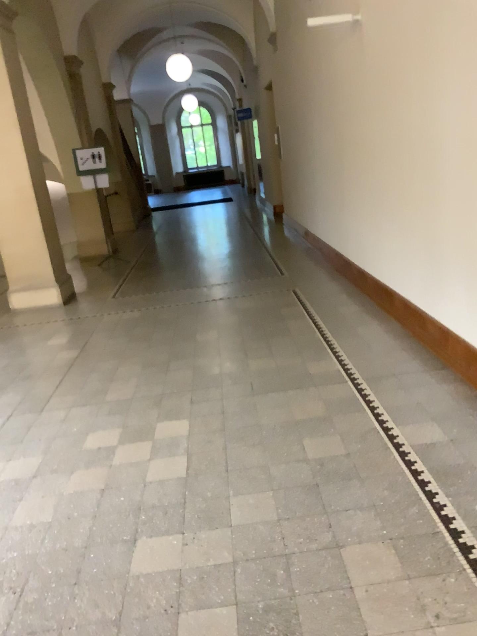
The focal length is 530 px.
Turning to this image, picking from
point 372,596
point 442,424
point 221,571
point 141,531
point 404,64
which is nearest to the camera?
point 372,596

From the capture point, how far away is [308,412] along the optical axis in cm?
304

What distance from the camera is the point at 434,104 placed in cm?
316

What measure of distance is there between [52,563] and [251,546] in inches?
31.1

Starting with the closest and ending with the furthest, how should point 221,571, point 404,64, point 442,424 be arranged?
point 221,571
point 442,424
point 404,64

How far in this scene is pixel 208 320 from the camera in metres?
4.90

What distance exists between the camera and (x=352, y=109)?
4.86m

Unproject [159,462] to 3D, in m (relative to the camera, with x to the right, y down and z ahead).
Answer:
(-0.40, 0.77, 2.73)

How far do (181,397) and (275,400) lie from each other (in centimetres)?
63

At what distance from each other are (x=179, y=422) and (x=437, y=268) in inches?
74.7

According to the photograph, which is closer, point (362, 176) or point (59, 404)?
point (59, 404)

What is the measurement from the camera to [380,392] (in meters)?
3.14

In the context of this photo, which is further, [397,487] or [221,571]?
[397,487]

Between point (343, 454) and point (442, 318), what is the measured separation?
51.5 inches

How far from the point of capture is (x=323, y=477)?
95.9 inches

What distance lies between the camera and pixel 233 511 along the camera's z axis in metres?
2.28

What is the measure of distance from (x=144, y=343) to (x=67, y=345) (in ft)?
2.49

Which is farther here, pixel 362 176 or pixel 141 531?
pixel 362 176

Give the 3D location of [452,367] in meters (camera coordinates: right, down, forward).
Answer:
(1.31, 0.34, 3.25)

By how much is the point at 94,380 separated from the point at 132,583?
210cm

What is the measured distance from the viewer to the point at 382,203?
4348 mm

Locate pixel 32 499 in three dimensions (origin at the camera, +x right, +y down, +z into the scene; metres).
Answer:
(-0.98, 0.90, 2.55)

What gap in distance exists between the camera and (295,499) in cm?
231
